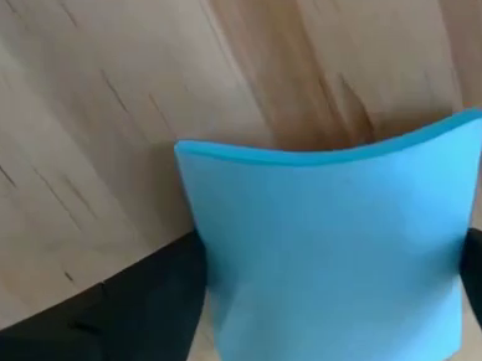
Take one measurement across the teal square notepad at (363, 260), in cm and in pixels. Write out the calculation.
True span ≈ 6.2 cm
Edge pixels: (208, 278), (461, 250)
Apparent span = √((461 − 208)² + (278 − 250)²) = 255 px
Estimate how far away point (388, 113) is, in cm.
9.1
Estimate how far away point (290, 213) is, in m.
0.082
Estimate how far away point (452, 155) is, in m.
0.083
